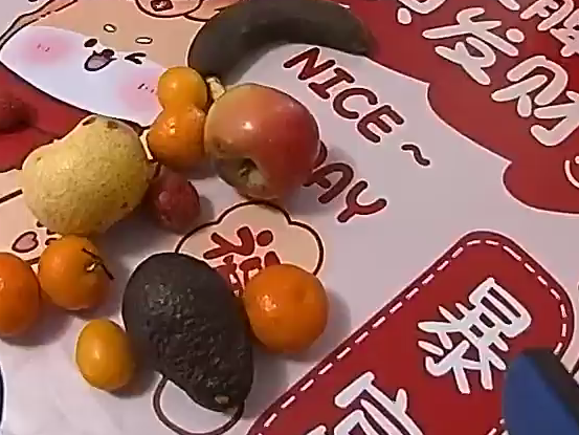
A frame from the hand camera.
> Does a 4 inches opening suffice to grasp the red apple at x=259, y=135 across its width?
Yes
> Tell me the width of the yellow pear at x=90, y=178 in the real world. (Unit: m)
0.070 meters
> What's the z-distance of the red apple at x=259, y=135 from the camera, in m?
0.342 meters
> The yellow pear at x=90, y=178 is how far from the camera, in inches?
12.7 inches
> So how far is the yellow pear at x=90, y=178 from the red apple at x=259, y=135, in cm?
9.2 centimeters
